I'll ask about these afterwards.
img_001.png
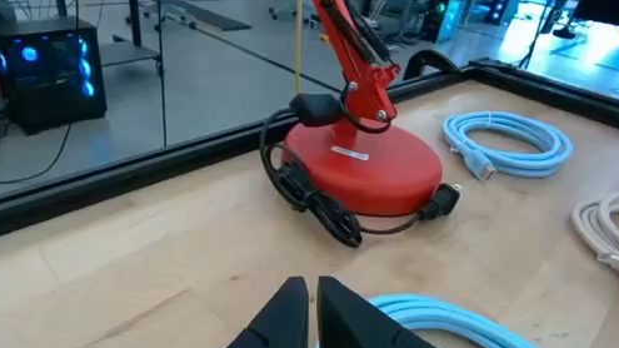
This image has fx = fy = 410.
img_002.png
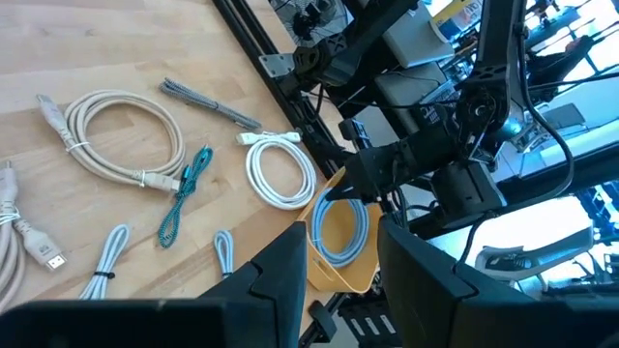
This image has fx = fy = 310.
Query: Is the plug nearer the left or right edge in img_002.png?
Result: Left
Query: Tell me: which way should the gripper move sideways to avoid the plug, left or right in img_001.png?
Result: Left
